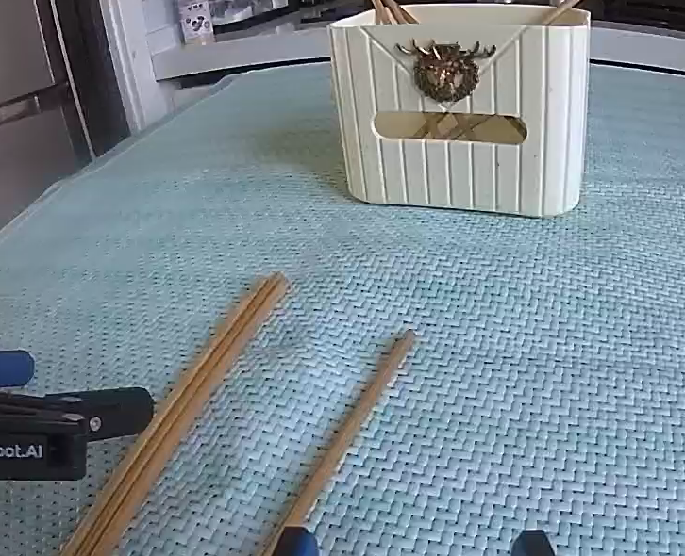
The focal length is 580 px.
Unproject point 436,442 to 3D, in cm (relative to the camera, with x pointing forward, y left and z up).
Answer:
(21.1, -3.5, -6.2)

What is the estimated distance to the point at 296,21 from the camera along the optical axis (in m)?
0.962

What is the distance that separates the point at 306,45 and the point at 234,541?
31.30 inches

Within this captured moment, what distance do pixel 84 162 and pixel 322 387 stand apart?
3.186 feet

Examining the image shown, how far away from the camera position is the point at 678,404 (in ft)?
0.674

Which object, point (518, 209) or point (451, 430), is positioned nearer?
point (451, 430)

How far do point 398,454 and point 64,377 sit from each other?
0.192 metres

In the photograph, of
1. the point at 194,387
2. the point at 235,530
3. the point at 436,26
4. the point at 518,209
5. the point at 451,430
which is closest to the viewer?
the point at 235,530

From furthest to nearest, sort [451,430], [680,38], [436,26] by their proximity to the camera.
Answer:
[680,38], [436,26], [451,430]

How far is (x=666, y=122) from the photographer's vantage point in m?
0.499

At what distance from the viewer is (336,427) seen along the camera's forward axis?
0.737 feet

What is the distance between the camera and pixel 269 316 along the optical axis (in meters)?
0.299

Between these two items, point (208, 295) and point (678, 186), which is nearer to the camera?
point (208, 295)

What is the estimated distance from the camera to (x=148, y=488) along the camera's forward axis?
20.8cm

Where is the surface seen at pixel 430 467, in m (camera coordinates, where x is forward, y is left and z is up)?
(0.201, -0.032, -0.069)

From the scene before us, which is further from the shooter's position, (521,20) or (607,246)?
(521,20)

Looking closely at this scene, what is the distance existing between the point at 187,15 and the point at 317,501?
962 millimetres

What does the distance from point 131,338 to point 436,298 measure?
6.53 inches

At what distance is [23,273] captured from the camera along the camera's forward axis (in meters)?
0.414

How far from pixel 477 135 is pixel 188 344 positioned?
0.206 meters

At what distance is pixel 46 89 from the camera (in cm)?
97.5

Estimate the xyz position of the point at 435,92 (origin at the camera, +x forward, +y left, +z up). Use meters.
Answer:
(0.332, -0.052, 0.112)

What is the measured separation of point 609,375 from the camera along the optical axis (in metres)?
0.226
